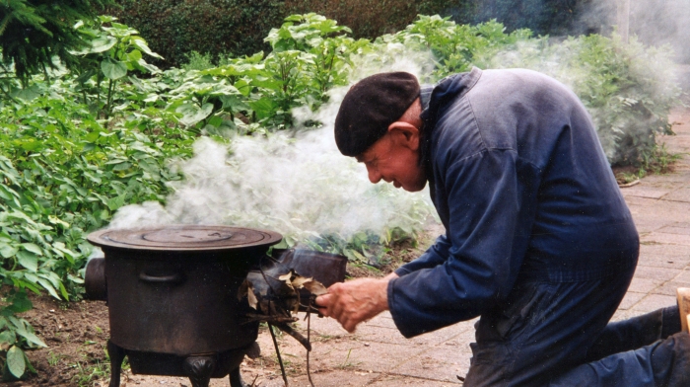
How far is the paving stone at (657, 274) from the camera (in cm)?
572.3
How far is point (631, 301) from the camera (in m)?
5.066
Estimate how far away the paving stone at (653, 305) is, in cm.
499.6
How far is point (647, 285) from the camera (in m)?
5.422
